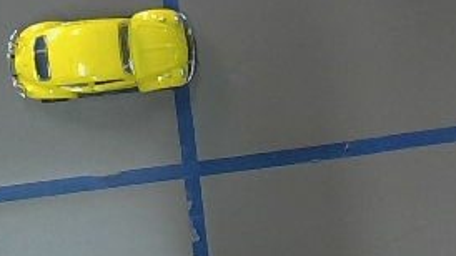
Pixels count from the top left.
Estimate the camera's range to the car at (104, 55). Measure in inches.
17.8 inches
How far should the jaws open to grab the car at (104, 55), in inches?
1.7 inches
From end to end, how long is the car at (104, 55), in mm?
112 millimeters
